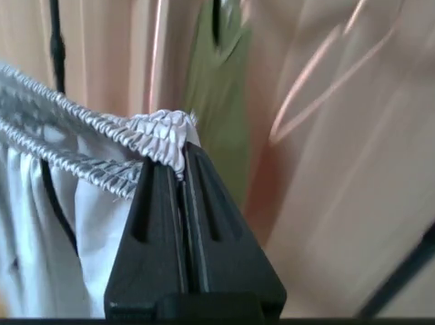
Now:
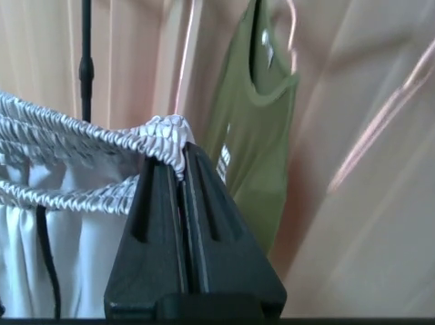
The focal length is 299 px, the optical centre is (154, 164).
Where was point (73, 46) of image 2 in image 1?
[45, 25]
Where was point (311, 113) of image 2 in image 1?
[282, 83]
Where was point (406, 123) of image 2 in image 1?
[371, 89]
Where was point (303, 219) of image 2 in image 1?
[279, 190]
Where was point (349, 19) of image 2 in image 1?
out of view
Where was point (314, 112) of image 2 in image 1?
[284, 81]
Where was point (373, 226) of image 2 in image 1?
[344, 193]
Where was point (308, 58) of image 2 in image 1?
[276, 26]
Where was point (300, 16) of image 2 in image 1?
out of view
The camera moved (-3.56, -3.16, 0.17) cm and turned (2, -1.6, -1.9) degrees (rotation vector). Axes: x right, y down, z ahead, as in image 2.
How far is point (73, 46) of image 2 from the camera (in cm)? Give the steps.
Same point in image 1: (45, 25)
Lens distortion: small
Corrected for the turn = (45, 25) rotated by (-2, 1.6, 1.9) degrees = (60, 35)
Shift in x = 60 - 73 = -13 px
Pixels from centre = 60 - 154 = -94 px
Depth = (focal length × move right - pixels from centre × move ahead) / shift = (299 × (-3.56) - (-94) × 0.17) / (-13) = (-1064.44 - (-15.98)) / (-13) = -1048.46 / (-13) = 80.7 cm
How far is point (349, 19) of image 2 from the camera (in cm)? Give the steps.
Same point in image 1: out of view, so can't triangulate
Depth by eye ≈ 47.8 cm
